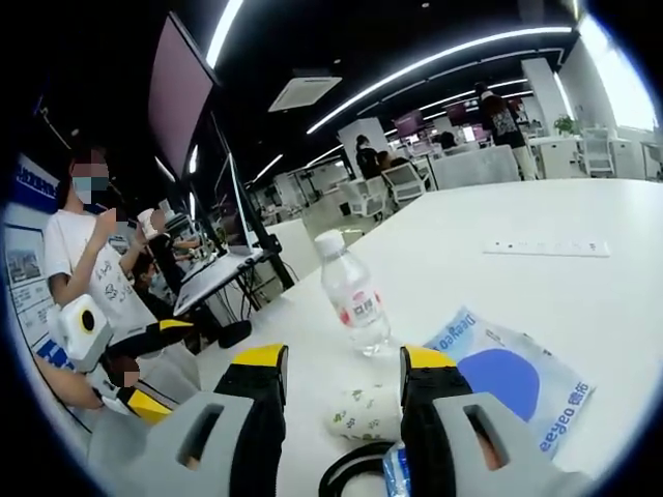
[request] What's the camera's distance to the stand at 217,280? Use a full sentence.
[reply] The image puts the stand at 217,280 at a depth of 0.45 m.
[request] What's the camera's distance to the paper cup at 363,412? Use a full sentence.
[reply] The image puts the paper cup at 363,412 at a depth of 0.14 m.
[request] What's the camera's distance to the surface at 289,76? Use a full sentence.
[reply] The image puts the surface at 289,76 at a depth of 2.10 m.
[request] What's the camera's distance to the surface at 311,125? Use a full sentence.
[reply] The image puts the surface at 311,125 at a depth of 4.48 m.
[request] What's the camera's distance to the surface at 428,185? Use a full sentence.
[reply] The image puts the surface at 428,185 at a depth of 2.83 m.
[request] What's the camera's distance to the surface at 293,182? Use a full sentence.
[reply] The image puts the surface at 293,182 at a depth of 5.08 m.
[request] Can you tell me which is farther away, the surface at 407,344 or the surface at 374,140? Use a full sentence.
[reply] Comparing how far the surface at 407,344 and the surface at 374,140 are from the camera, the farther is the surface at 374,140.
